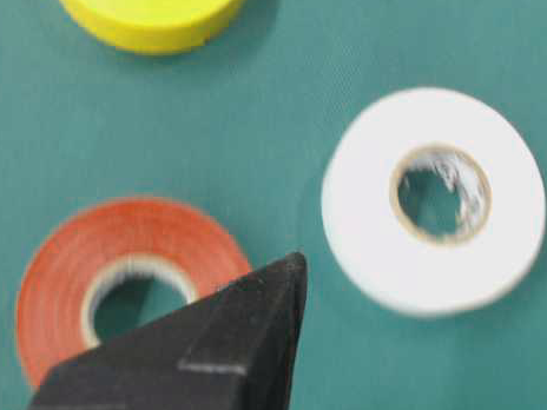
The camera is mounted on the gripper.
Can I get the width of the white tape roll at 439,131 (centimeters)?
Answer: approximately 7.8 cm
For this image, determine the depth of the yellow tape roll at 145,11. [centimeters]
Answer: approximately 26.3 cm
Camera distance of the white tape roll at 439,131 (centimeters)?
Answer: approximately 26.8 cm
